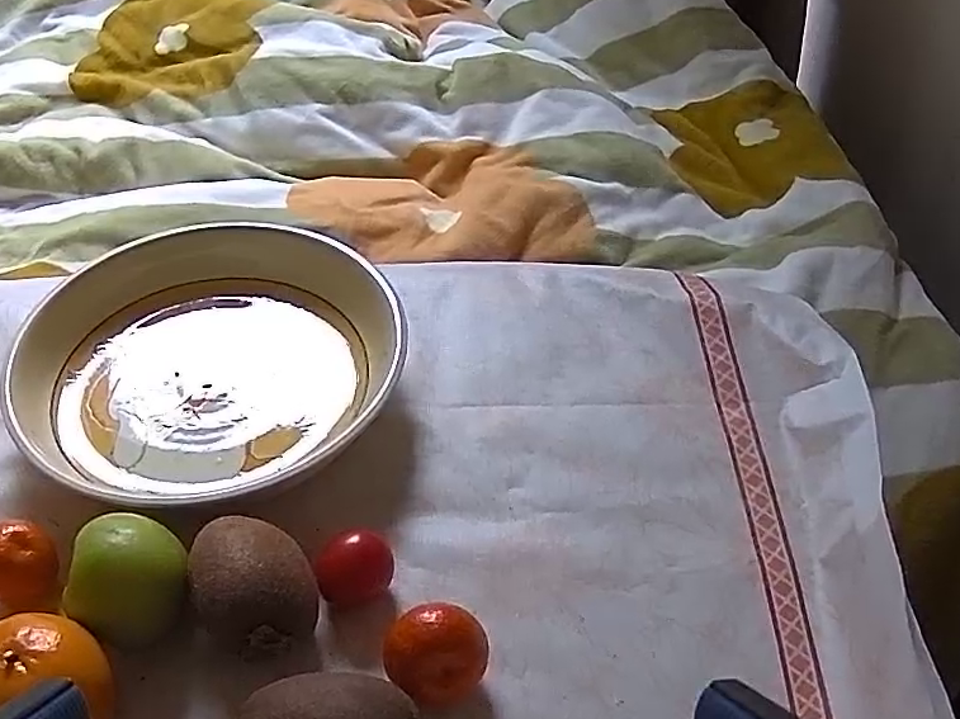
Estimate the width of the kiwi at (254, 591): is it below 6 centimetres? Answer in JSON.

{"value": true}

left or right: which way must the kiwi at (254, 591) shift to be centred horizontally in the frame? Answer in JSON.

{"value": "right"}

